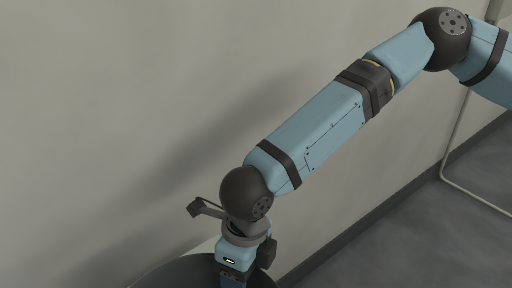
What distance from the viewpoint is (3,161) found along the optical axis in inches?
26.73

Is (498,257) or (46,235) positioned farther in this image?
(498,257)

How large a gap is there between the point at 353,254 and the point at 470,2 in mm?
1257

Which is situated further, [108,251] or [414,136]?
[414,136]

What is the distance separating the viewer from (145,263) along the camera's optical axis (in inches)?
41.11

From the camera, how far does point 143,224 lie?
38.25 inches

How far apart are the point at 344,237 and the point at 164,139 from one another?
1269 millimetres

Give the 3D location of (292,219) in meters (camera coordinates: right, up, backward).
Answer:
(0.142, -0.293, -1.468)

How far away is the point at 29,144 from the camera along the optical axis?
695mm

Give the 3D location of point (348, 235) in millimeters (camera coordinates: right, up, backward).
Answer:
(462, -457, -1892)

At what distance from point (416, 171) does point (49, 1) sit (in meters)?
2.011

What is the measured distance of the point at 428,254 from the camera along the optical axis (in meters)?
1.892

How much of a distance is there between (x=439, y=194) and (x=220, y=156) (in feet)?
5.619

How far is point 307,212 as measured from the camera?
152.2cm

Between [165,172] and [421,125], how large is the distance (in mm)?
1413

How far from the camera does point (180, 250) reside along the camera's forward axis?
1.116m

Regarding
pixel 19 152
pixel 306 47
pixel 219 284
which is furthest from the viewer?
pixel 306 47

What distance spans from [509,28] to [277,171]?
7.065 ft

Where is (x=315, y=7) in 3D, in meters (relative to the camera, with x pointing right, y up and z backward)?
(0.159, 0.364, -1.011)

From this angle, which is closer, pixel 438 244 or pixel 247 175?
pixel 247 175

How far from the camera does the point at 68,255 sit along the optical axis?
865 mm

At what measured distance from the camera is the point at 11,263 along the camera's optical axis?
0.782 meters

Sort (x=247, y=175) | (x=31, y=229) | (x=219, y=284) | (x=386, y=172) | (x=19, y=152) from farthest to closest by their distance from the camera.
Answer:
(x=386, y=172), (x=31, y=229), (x=19, y=152), (x=219, y=284), (x=247, y=175)
